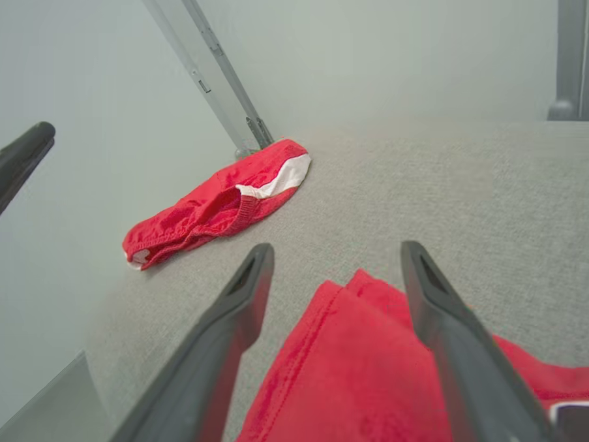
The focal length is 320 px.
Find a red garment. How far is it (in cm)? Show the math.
Pixel: (214, 204)
Endpoints: (126, 258), (310, 157)
Span in the image = sqrt((310 - 126)^2 + (258 - 157)^2) = 210 px
Physical span ≈ 27.6 cm
Depth = focal length * physical span / span in the image = 320 * 27.6 / 210 = 42.1 cm
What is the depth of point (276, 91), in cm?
107.6
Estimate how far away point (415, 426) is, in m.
0.150
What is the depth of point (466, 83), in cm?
65.9
